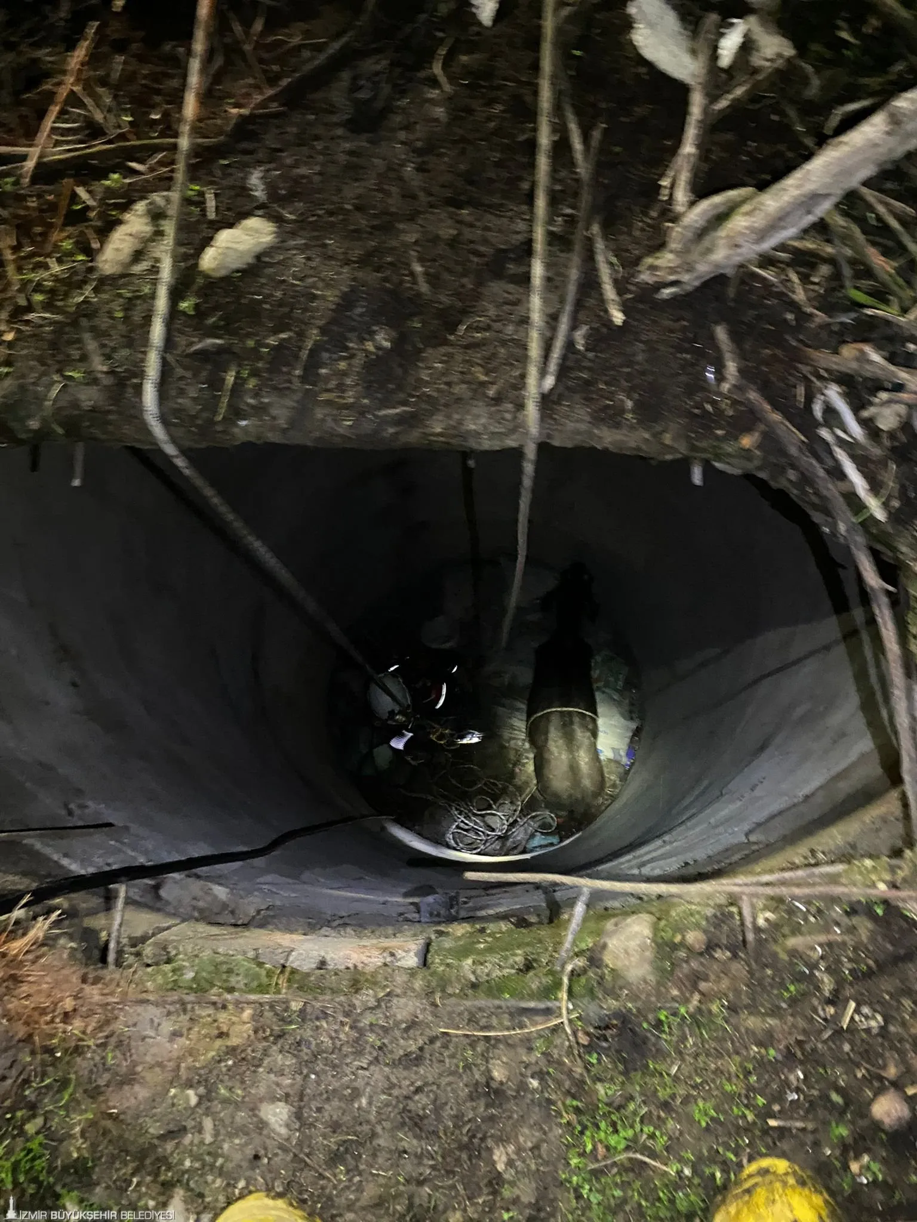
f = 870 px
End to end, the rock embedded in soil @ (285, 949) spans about 1.4 ft.
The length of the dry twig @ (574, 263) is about 1.5 ft.
